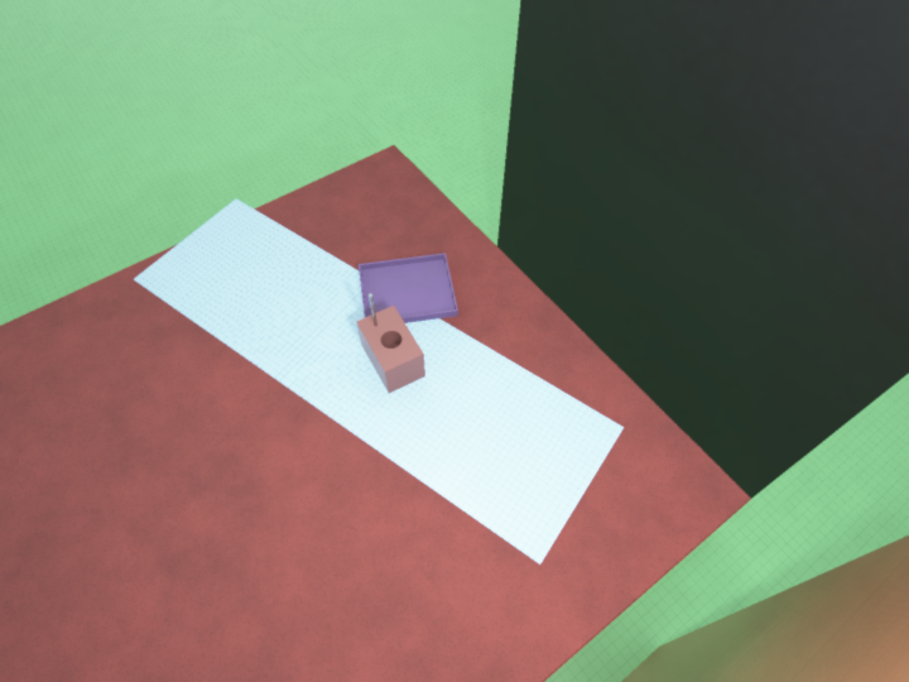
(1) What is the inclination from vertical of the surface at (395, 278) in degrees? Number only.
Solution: 90
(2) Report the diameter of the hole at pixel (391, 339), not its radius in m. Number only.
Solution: 0.03
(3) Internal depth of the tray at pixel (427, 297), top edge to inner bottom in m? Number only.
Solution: 0.01
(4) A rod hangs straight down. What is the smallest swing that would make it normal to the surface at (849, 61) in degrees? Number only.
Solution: 90
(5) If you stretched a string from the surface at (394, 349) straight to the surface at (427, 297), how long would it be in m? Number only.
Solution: 0.14
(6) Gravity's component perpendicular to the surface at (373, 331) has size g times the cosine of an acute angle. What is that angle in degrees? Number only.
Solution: 2
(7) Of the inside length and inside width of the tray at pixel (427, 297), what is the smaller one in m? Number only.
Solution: 0.10
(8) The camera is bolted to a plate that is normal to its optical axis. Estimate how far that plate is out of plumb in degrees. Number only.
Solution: 57
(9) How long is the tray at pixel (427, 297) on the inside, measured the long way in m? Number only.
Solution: 0.12
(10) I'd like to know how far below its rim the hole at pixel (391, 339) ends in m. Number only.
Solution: 0.03
